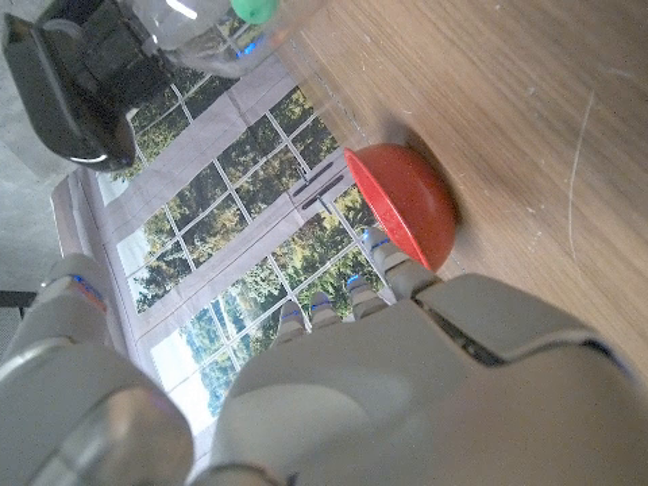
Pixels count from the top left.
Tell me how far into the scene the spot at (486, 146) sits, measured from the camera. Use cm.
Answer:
18.8 centimeters
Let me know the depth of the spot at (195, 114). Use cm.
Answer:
95.7 centimeters
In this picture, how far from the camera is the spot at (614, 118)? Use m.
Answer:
0.109 meters
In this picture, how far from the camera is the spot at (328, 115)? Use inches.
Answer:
26.0 inches
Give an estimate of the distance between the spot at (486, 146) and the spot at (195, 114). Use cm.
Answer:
97.5 centimeters
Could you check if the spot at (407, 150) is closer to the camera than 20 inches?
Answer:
yes
